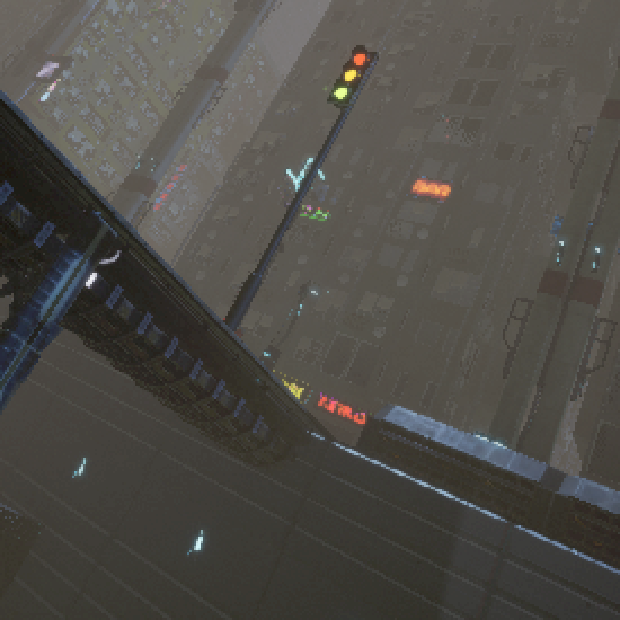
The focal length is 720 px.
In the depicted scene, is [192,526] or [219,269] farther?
[219,269]

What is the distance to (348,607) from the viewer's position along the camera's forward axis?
2325 centimetres

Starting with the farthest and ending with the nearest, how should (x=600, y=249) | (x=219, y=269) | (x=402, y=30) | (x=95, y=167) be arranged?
(x=95, y=167) > (x=402, y=30) > (x=219, y=269) > (x=600, y=249)

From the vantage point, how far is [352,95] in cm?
2165

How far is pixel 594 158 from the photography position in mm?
31667

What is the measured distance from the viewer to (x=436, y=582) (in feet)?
73.9

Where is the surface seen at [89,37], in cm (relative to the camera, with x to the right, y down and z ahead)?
(-2206, -2723, 6652)

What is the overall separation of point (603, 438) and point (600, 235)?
832cm

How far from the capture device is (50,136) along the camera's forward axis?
68565 mm

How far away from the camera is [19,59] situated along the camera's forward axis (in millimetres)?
51221

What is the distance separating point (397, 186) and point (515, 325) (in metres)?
10.4

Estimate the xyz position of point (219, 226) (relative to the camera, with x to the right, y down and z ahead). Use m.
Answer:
(-5.77, -5.48, 45.14)

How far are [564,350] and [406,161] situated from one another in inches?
752

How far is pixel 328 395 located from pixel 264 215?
13.2 m

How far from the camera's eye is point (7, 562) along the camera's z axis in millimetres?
26783

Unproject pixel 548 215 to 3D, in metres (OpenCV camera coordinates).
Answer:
(14.55, -6.23, 45.92)

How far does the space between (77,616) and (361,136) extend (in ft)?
98.6

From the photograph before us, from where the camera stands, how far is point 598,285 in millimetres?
29197

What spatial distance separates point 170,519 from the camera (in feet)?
86.7

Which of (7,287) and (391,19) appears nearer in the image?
(7,287)

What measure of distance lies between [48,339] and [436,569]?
13.4 m

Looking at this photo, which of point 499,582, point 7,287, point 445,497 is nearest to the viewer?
point 7,287
